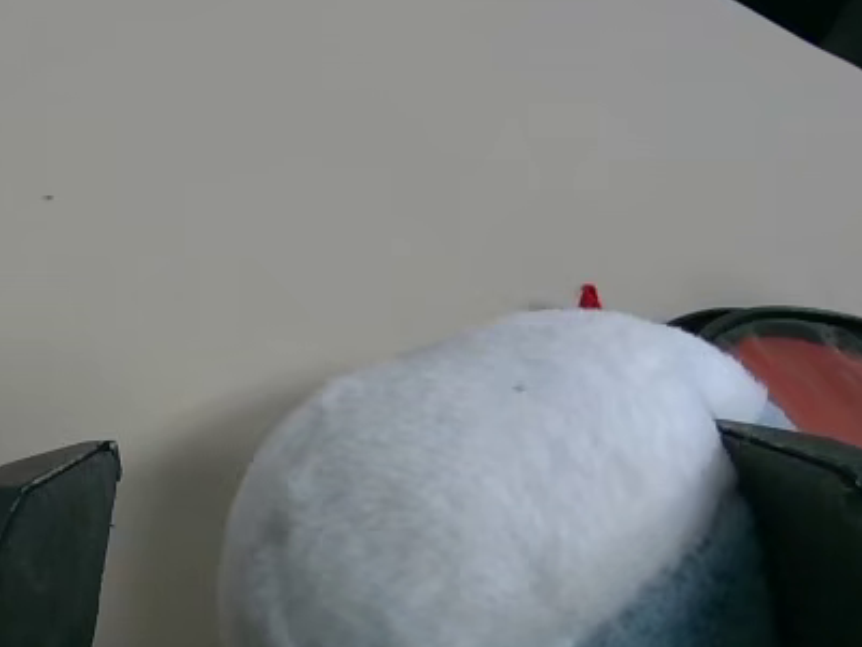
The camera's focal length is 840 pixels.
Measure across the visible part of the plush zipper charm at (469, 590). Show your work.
Actual span ≈ 5.8 cm
Edge pixels: (219, 599), (762, 581)
Span in pixels = √((762 - 219)² + (599 - 581)²) = 543 px
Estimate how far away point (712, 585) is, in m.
0.086
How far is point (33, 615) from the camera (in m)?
0.074
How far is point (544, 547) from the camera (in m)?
0.081
